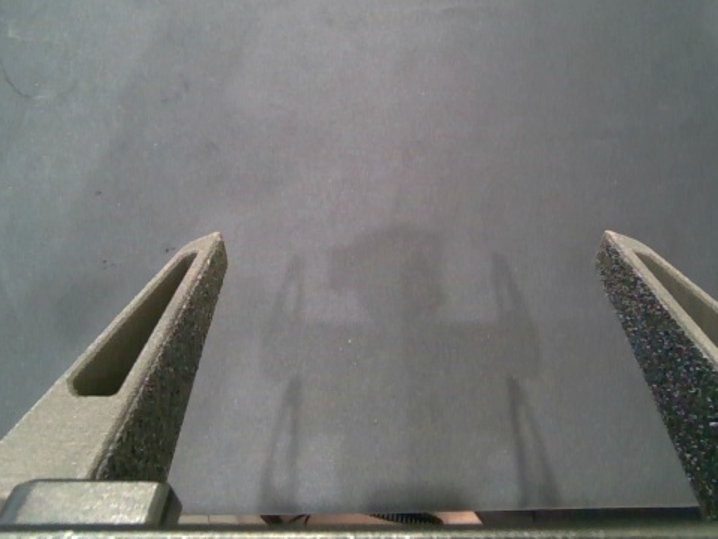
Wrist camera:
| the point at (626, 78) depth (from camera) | 29 cm |
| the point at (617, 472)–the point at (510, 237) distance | 12 cm |
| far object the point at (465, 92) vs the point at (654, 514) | The point at (465, 92) |
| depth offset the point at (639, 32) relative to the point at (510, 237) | 5 cm |
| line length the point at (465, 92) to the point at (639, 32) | 13 cm |
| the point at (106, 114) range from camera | 29 cm |
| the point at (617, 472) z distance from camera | 21 cm |
